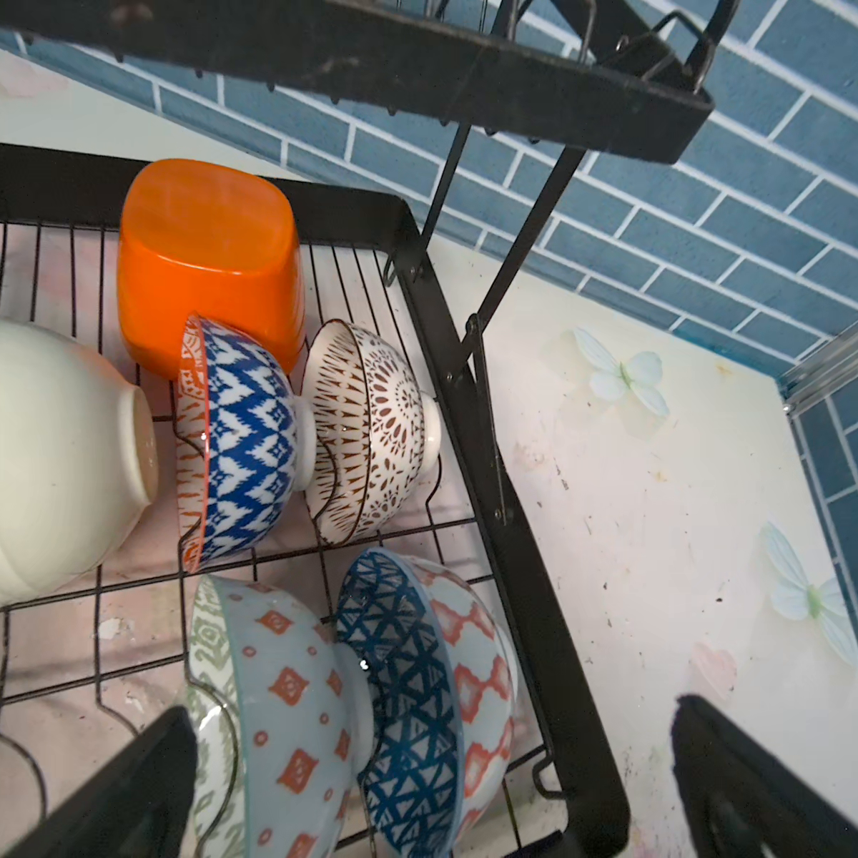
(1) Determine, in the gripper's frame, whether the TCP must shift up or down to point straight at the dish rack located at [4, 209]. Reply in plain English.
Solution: To aim directly at the dish rack located at [4, 209], the end effector must shift, in its own frame, up.
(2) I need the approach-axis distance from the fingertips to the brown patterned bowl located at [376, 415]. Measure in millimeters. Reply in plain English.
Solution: To be level with the brown patterned bowl located at [376, 415], the gripper must still advance 139 millimeters.
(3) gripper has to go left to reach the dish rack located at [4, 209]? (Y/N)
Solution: Y.
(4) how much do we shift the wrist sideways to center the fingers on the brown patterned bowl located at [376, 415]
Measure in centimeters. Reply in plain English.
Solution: Compared with the fingertips, the brown patterned bowl located at [376, 415] sits off to the side by 2.1 centimeters to the left.
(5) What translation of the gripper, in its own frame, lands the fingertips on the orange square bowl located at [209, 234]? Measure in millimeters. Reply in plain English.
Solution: In the tool frame, the offset from the fingertips to the orange square bowl located at [209, 234] is 111 millimeters to the left, 68 millimeters up and 211 millimeters forward.
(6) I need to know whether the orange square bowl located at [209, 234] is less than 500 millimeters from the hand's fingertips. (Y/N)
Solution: Y.
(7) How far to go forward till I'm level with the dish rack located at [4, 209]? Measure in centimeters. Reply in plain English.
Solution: The forward distance from the fingertips along the gripper's pointing direction to the dish rack located at [4, 209] is 27.5 centimeters.
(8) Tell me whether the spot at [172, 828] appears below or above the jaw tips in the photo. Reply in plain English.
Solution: In the photo, the spot at [172, 828] is below the jaw tips.
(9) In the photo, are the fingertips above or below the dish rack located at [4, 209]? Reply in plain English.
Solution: In the photo, the fingertips are below the dish rack located at [4, 209].
